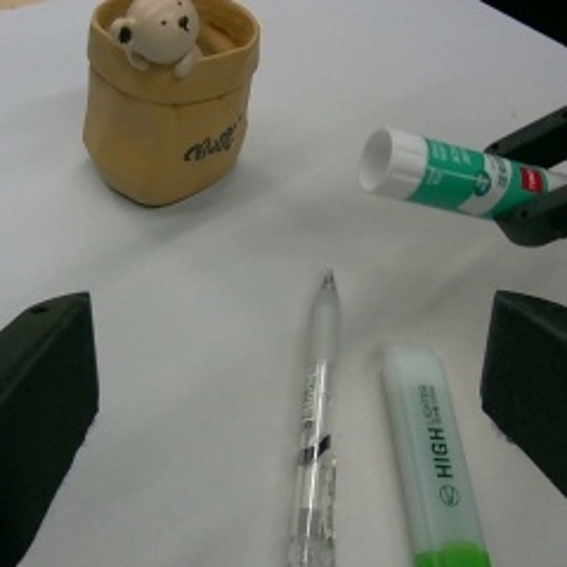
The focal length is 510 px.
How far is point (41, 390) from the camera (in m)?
0.07
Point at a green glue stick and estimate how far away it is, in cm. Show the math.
Position in the image: (419, 171)
Edge pixels: (361, 156), (528, 198)
Size in the image = sqrt((528 - 361)**2 + (198 - 156)**2) = 172 px
True size ~ 6.7 cm
Distance from the camera = focal length * true size / size in the image = 510 * 6.7 / 172 = 19.9 cm
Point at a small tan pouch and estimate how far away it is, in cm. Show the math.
Position in the image: (164, 124)
Edge pixels: (87, 97), (245, 105)
Size in the image = sqrt((245 - 87)**2 + (105 - 97)**2) = 158 px
True size ~ 7.4 cm
Distance from the camera = focal length * true size / size in the image = 510 * 7.4 / 158 = 23.9 cm
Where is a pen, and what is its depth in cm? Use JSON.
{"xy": [310, 539], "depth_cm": 17.0}
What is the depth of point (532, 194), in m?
0.20
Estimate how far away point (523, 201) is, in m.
0.20
